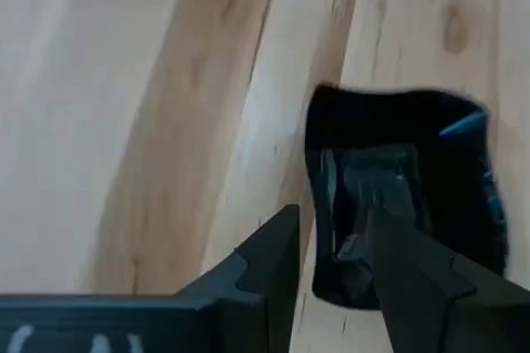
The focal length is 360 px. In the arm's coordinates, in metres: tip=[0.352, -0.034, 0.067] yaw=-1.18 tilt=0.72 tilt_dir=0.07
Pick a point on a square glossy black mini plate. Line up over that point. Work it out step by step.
Square glossy black mini plate: at (439, 183)
Going straight down, the gripper lands at: (292, 246)
Error right in the image ≈ 0.064 m
Error up in the image ≈ 0.029 m
Image right, in the arm's axes = (cos(yaw), sin(yaw)) = (cos(-1.18), sin(-1.18)) = (0.381, -0.925)
Image up, in the arm's axes = (-sin(yaw), cos(yaw)) = (0.925, 0.381)
Move = error right * image right + error up * image up = 0.064 * (0.381, -0.925) + 0.029 * (0.925, 0.381) = (0.051, -0.048) m
Target = tip + move = (0.352, -0.034) + (0.051, -0.048) = (0.403, -0.082) m
Distance to move = sqrt(0.051^2 + (-0.048)^2) = 0.070 m
Lined up before moving (within 0.02 m)? 0.070 >= 0.02, so no
